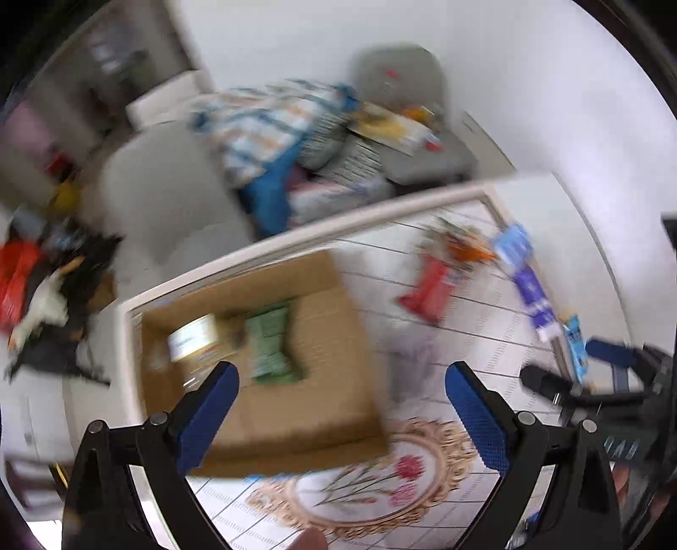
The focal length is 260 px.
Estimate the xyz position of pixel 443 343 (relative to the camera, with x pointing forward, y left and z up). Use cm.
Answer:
(36.7, -15.6, -8.4)

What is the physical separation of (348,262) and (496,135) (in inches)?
30.20

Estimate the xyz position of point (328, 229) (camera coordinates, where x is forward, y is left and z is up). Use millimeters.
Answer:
(448, 22, 104)

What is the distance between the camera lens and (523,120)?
0.518 meters

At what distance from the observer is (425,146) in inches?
33.91

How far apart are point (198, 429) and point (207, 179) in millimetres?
771

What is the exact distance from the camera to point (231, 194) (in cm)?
73.2

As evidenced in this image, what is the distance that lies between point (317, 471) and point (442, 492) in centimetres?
23.2

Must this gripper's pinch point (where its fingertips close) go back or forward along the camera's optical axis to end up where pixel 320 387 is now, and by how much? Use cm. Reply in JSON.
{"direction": "forward", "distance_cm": 22.2}

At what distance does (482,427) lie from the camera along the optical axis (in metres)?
0.078

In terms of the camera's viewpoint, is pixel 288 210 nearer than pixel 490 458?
No

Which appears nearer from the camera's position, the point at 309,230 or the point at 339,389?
the point at 339,389

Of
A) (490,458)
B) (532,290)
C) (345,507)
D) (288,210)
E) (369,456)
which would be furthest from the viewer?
(288,210)

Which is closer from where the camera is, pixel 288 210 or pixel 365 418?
pixel 365 418

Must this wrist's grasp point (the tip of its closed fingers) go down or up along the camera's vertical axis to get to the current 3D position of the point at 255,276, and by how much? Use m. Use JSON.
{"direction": "up", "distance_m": 0.050}

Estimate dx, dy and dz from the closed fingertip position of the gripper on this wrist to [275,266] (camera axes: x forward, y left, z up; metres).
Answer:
(0.181, 0.080, 0.061)

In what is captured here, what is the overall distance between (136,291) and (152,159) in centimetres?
112.4

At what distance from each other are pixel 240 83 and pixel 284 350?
98.4cm

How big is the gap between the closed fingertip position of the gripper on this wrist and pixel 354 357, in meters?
0.243

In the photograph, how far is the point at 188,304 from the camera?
32.6 centimetres

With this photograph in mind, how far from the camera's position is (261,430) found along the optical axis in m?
0.336

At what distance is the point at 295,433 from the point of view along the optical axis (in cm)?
33.1

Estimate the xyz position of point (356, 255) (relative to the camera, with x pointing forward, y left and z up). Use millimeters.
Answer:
(428, -27, 54)

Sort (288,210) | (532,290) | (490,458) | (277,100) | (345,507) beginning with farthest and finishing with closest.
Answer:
(288,210)
(277,100)
(532,290)
(345,507)
(490,458)

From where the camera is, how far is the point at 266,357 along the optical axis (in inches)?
12.99

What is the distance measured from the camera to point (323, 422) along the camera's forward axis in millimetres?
334

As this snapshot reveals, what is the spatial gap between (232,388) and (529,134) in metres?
0.903
